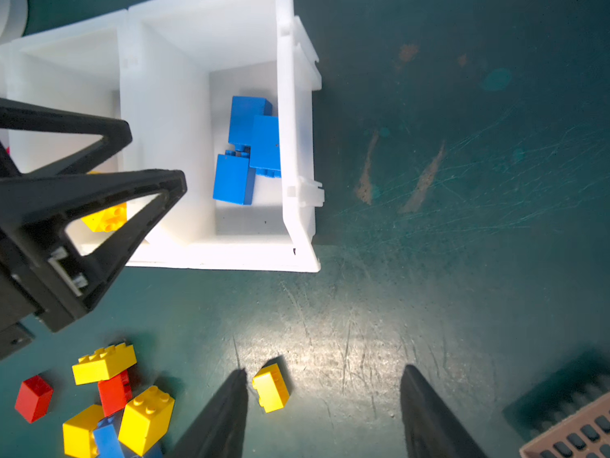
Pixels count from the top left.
To swap the yellow brick @ (80, 448) and the blue lego @ (233, 188), which way should someone at the camera slide the yellow brick @ (80, 448), left or right?
right
If the image's left-right axis were reversed, which side of the yellow brick @ (80, 448) would the blue lego @ (233, 188) be on: left or right?
left
Which is nearer to bumping into the bottom border of the picture: the yellow lego @ (149, 411) or the blue lego @ (233, 188)?
the yellow lego
To bring the yellow lego @ (149, 411) to the middle of the view, should the image content be dragged right or left?
right
